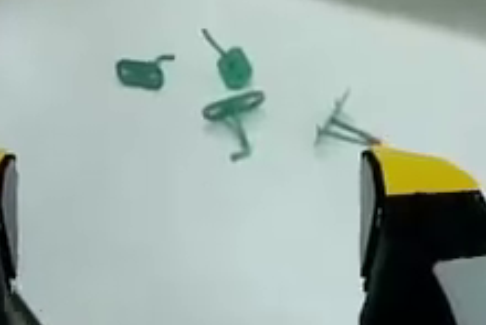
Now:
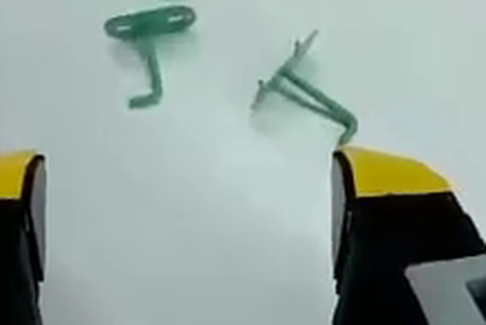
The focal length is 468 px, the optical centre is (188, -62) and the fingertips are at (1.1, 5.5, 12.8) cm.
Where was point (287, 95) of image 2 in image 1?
[338, 136]
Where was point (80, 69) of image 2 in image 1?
[184, 146]
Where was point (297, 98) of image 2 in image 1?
[344, 137]
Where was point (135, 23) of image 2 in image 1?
[224, 106]
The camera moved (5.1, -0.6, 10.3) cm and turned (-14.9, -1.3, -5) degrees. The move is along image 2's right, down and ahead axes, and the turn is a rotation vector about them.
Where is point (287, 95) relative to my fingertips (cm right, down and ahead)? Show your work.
Same point in image 1: (338, 136)
Lens distortion: too large to triangulate
Depth by eye ≈ 19.3 cm
Right of the camera ≈ 4.3 cm
Down from the camera ≈ 6.9 cm
From the fingertips = (right, down, depth) - fingertips = (4.3, 6.9, 19.3) - (1.1, 5.5, 12.8) = (3.2, 1.4, 6.5) cm
Between the fingers? no
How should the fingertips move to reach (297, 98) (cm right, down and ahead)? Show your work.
Same point in image 1: (344, 137)
Lens distortion: too large to triangulate
Depth by eye ≈ 19.1 cm
Right of the camera ≈ 4.7 cm
Down from the camera ≈ 7.0 cm
From the fingertips = (right, down, depth) - fingertips = (4.7, 7.0, 19.1) - (1.1, 5.5, 12.8) = (3.6, 1.5, 6.3) cm
Between the fingers? no
